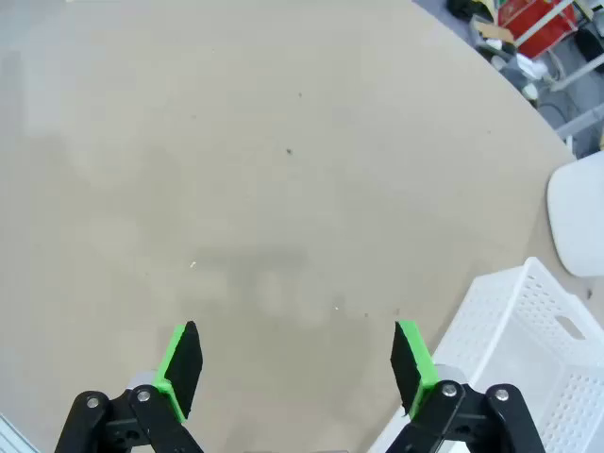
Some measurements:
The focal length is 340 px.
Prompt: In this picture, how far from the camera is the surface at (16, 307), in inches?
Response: It's 8.0 in away.

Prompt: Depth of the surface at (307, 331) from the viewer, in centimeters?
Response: I'd say 24.6 cm.

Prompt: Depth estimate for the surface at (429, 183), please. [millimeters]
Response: Roughly 284 mm.

